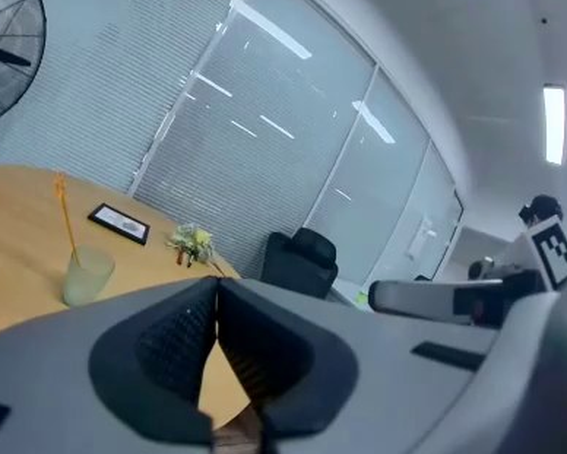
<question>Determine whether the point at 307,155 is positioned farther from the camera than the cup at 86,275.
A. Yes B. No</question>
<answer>A. Yes</answer>
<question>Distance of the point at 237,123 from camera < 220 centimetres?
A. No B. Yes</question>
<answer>B. Yes</answer>
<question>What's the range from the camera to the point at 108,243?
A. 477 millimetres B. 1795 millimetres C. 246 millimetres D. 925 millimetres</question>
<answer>A. 477 millimetres</answer>
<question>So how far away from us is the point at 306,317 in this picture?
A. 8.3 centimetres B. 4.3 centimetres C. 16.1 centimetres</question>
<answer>A. 8.3 centimetres</answer>
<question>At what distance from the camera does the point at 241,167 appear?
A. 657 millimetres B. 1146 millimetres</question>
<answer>B. 1146 millimetres</answer>
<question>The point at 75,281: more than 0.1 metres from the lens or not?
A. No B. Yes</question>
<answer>B. Yes</answer>
